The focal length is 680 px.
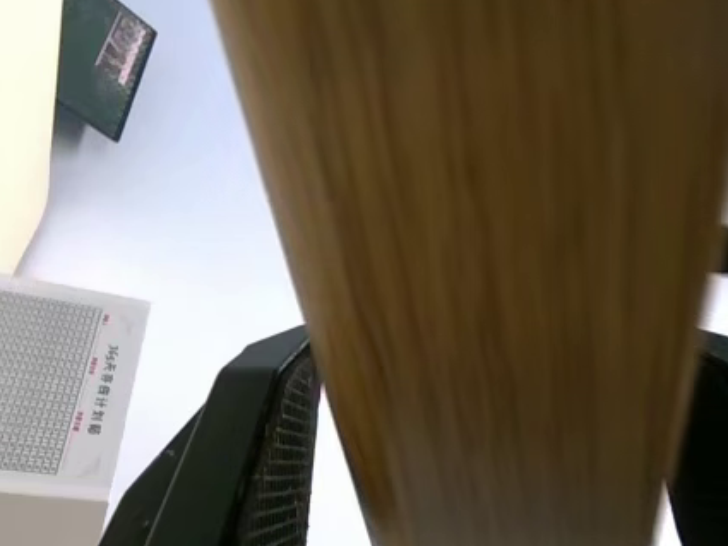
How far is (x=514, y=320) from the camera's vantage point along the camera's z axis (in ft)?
0.191

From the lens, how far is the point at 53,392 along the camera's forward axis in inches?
18.33

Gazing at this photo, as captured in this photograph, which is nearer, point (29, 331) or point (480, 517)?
point (480, 517)

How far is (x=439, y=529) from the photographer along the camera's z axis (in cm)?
7.3

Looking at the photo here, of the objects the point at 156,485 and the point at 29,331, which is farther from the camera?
the point at 29,331

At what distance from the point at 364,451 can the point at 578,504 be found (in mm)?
23

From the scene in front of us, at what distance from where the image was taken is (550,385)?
0.060 metres

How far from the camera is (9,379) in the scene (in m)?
0.460

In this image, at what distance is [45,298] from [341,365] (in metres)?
0.510

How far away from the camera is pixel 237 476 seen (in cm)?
6.5

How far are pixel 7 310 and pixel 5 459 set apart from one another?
0.388ft

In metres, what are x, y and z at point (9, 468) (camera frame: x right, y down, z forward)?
(-0.215, 0.119, 0.420)

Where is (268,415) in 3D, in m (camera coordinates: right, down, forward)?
(-0.010, 0.015, 0.072)

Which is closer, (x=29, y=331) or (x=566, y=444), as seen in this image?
(x=566, y=444)

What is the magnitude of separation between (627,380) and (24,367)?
1.595ft

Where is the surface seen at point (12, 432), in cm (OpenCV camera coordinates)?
(-22.1, 10.1, 43.7)

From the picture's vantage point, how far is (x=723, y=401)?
6.9 cm

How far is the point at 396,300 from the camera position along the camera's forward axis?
6.0 centimetres

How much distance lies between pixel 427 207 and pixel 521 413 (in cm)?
2.1

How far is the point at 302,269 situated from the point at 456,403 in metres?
0.019

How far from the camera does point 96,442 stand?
0.454 meters
